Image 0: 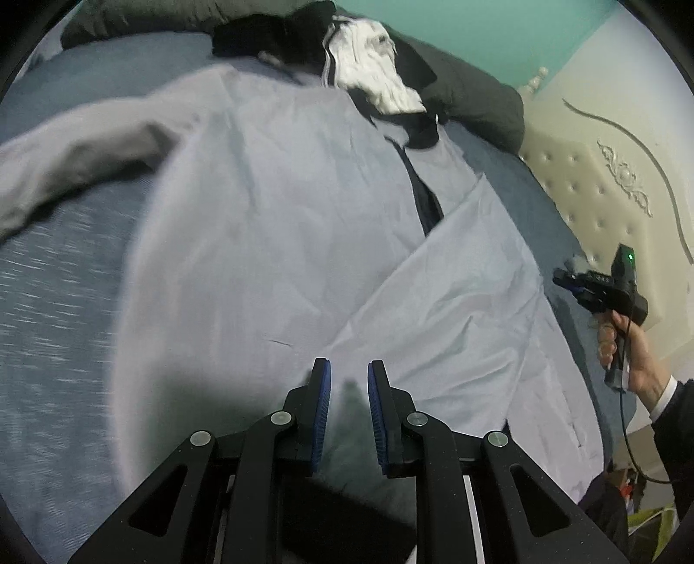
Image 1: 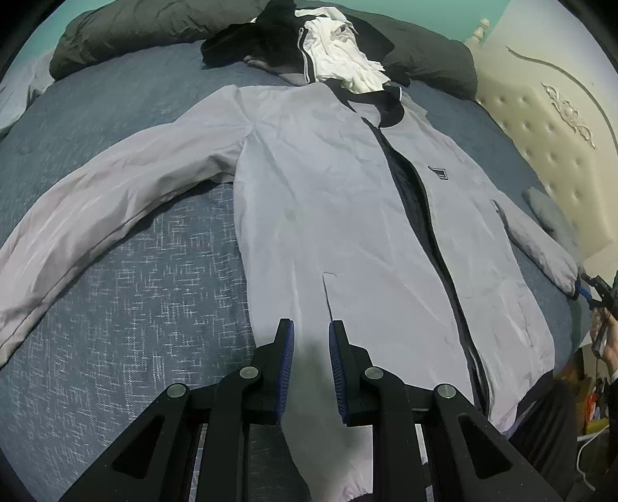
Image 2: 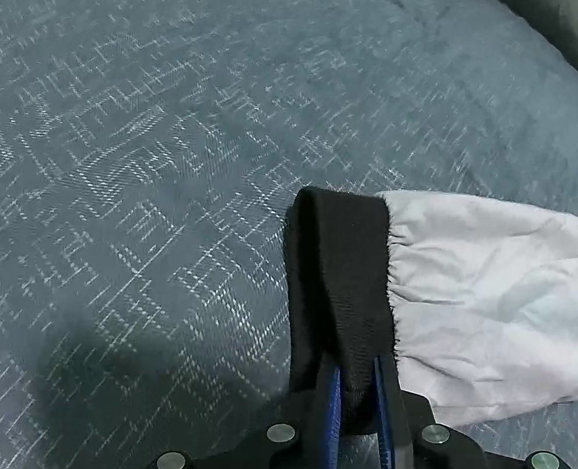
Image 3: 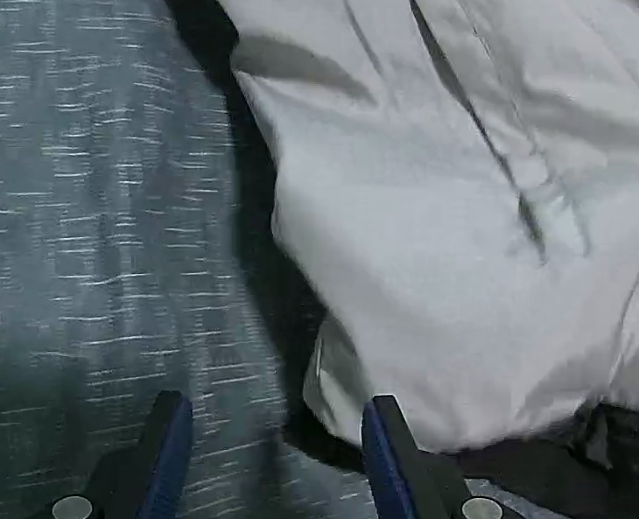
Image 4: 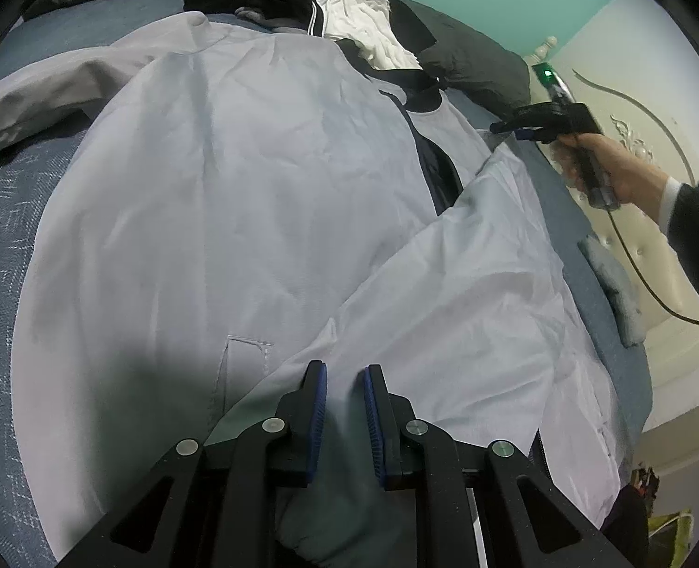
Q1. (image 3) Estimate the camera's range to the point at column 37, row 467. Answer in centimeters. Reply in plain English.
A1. The depth at the point at column 37, row 467 is 13.6 cm.

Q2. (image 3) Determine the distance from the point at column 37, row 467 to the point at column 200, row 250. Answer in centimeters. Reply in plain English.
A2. Going straight from the point at column 37, row 467 to the point at column 200, row 250 covers 9.3 cm.

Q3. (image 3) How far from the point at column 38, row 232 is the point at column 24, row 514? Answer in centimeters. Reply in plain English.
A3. The vector from the point at column 24, row 514 to the point at column 38, row 232 has a length of 9.0 cm.

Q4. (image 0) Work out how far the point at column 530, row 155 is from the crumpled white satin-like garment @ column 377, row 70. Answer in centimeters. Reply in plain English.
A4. The estimated distance from the crumpled white satin-like garment @ column 377, row 70 to the point at column 530, row 155 is 98.8 cm.

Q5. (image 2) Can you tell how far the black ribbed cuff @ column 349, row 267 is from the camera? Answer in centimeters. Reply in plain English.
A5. From the lens, the black ribbed cuff @ column 349, row 267 is about 14.4 cm away.

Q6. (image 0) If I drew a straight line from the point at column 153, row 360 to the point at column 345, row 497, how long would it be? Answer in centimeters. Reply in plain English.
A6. The actual distance between the point at column 153, row 360 and the point at column 345, row 497 is close to 10.9 cm.

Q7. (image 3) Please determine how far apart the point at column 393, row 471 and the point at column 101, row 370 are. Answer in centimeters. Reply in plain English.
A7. Measured in 3D, the distance from the point at column 393, row 471 to the point at column 101, row 370 is 10.4 cm.

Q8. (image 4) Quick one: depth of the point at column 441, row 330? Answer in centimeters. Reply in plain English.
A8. The z-distance from the camera to the point at column 441, row 330 is 13.6 cm.

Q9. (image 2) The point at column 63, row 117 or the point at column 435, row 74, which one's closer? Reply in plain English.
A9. The nearer to the camera, of the point at column 435, row 74 and the point at column 63, row 117, is the point at column 63, row 117.

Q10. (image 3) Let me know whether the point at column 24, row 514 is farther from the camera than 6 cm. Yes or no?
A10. Yes.

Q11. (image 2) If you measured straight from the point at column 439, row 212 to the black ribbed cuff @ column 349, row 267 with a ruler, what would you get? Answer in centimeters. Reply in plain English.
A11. Measured in 3D, the distance from the point at column 439, row 212 to the black ribbed cuff @ column 349, row 267 is 6.4 cm.

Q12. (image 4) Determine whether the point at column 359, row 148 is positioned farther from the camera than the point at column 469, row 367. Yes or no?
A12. Yes.

